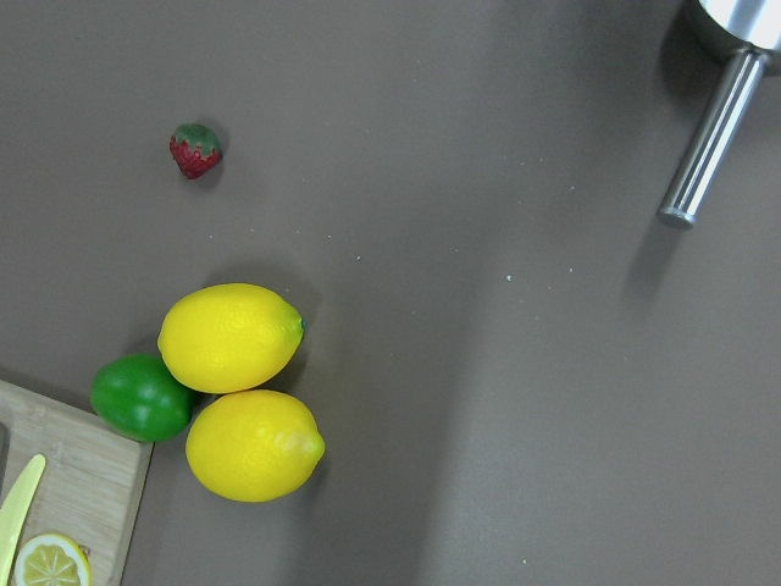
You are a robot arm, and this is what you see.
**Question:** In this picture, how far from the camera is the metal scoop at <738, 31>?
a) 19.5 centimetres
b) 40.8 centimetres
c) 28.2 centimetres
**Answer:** c) 28.2 centimetres

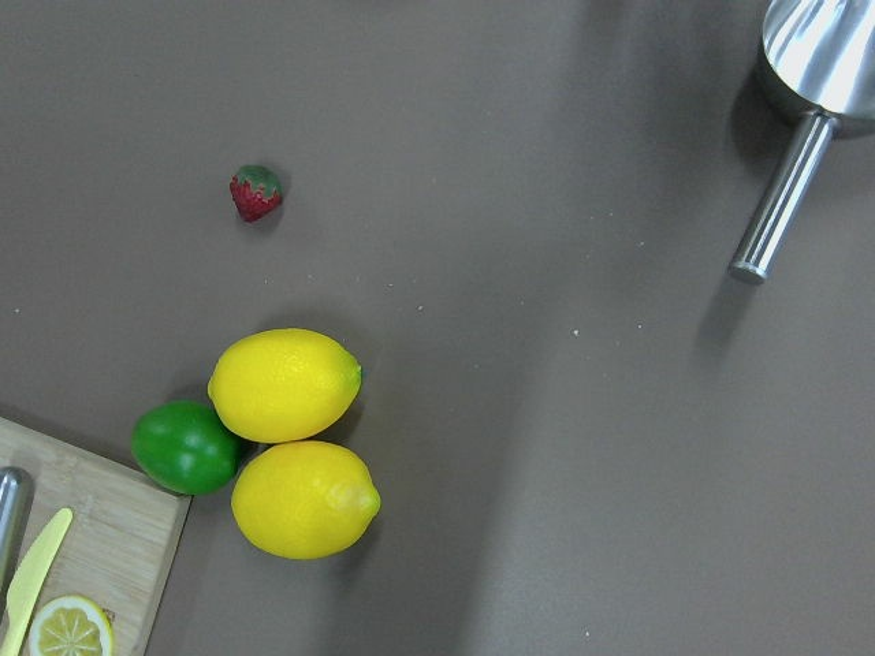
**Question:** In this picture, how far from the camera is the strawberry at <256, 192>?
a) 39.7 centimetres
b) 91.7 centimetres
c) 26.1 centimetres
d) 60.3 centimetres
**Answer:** a) 39.7 centimetres

